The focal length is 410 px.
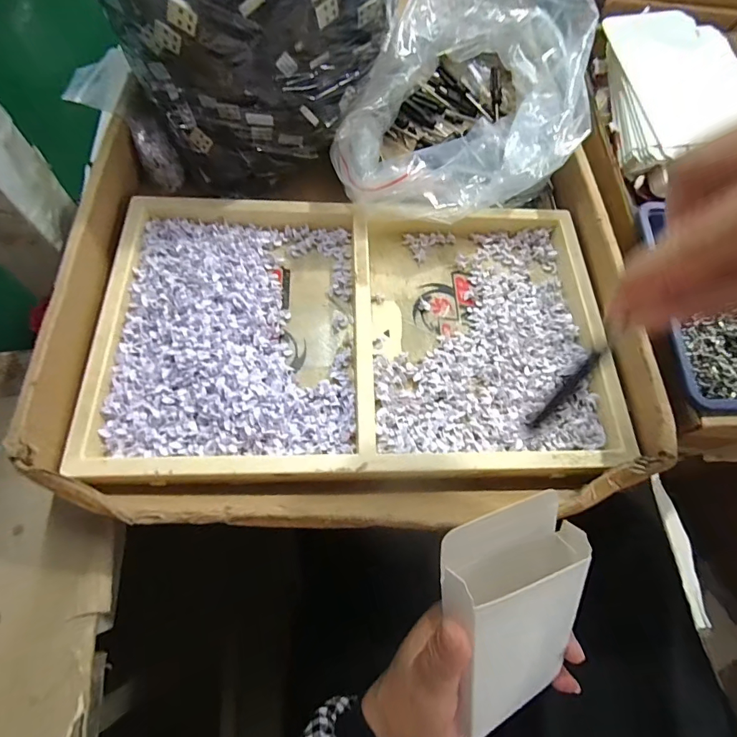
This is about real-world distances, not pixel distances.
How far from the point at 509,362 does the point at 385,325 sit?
0.088m

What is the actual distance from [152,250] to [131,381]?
0.319 ft

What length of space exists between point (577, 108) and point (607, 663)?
43.8 cm

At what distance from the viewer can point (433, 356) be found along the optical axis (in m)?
0.277

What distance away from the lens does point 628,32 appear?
0.354m

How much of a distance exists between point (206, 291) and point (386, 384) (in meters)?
0.131

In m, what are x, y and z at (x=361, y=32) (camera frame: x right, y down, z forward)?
(-0.004, -0.203, 0.249)

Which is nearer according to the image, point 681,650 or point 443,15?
point 443,15

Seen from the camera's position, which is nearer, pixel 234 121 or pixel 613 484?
pixel 613 484

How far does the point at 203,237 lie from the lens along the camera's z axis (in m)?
0.298

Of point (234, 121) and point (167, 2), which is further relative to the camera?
point (234, 121)

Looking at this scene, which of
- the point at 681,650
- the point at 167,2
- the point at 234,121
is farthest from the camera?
the point at 681,650

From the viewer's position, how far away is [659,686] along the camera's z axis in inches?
13.55

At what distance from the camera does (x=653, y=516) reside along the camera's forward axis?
0.614 meters

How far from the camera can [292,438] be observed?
0.244 metres

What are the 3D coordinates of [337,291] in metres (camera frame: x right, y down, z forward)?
(-0.022, -0.055, 0.293)

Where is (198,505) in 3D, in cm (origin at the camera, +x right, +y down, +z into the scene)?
(-8.7, 7.1, 21.3)

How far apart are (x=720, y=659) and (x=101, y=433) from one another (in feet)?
3.193

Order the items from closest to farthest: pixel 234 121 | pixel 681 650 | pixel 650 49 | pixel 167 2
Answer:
pixel 167 2
pixel 234 121
pixel 650 49
pixel 681 650

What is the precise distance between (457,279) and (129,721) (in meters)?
0.773

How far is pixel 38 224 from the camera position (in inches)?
8.91

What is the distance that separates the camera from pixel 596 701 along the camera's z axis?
31.8cm

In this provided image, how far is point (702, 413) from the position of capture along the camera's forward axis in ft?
0.752
